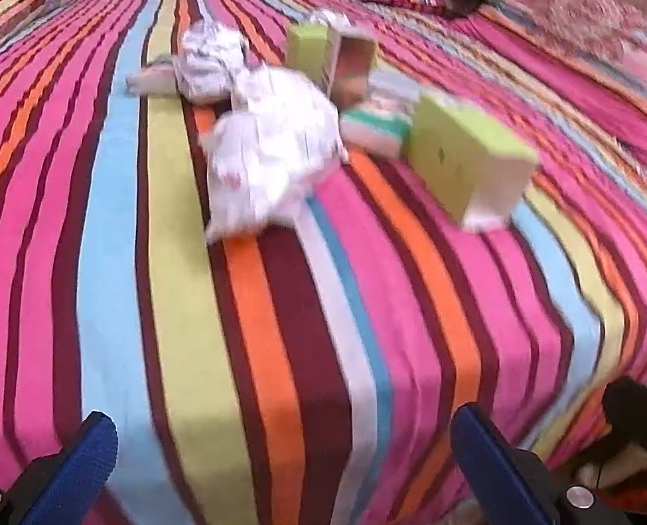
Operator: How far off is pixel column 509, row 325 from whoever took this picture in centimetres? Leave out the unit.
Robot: 21.3
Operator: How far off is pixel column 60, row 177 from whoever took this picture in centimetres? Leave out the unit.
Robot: 23.3
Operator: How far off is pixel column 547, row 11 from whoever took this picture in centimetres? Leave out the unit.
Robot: 69.9
